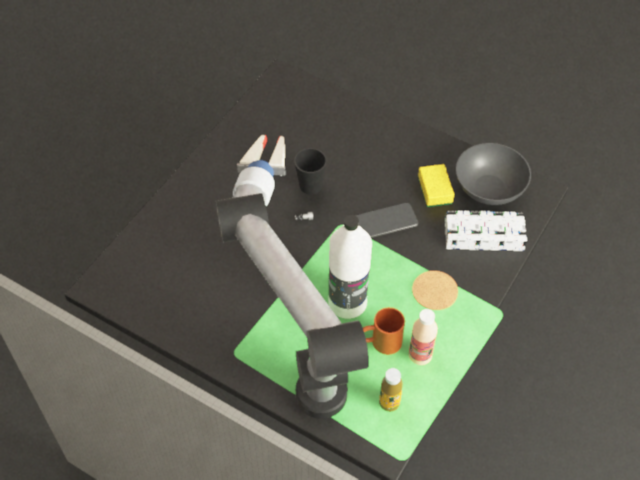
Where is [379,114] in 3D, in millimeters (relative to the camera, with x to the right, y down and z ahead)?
(156, -330, 2563)

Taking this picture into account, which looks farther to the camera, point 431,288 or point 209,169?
point 209,169

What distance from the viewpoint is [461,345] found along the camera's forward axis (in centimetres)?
216.3

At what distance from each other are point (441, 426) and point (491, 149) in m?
0.808

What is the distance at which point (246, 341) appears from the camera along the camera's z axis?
2166 mm

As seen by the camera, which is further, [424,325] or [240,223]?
[424,325]

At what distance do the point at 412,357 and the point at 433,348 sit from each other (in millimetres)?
51

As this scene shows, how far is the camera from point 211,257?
90.45 inches

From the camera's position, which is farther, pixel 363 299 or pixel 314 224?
pixel 314 224

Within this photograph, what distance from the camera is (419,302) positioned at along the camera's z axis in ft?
7.291

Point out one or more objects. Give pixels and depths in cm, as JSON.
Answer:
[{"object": "phone", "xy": [388, 220], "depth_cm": 235.2}]

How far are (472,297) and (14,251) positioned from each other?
1.555 metres

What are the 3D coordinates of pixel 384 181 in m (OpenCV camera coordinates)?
(0.161, -0.146, 2.432)

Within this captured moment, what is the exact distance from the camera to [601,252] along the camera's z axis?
10.081ft

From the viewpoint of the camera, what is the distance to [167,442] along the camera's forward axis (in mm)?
2011

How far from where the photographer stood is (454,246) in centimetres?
230.5

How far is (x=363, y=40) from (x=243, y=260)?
5.201 feet

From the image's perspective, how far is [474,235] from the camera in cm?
228.8
